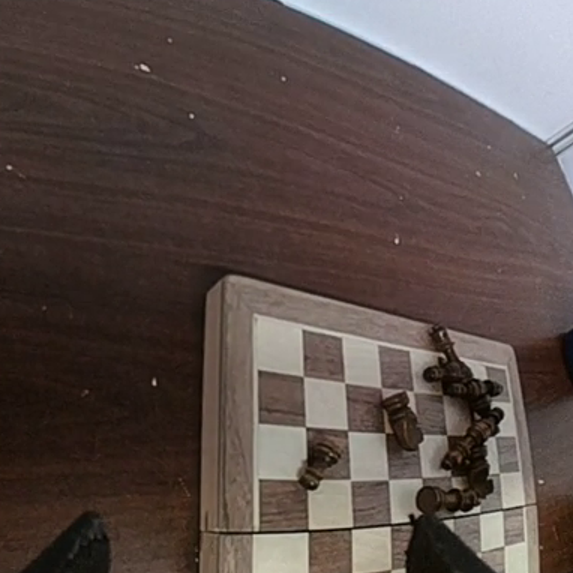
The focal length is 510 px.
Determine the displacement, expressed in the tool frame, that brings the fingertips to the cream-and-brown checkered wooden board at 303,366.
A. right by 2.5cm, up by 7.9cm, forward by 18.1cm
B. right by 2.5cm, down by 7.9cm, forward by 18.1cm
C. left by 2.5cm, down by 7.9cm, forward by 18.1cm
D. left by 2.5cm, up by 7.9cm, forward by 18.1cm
B
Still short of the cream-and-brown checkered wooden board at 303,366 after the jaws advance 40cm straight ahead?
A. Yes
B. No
B
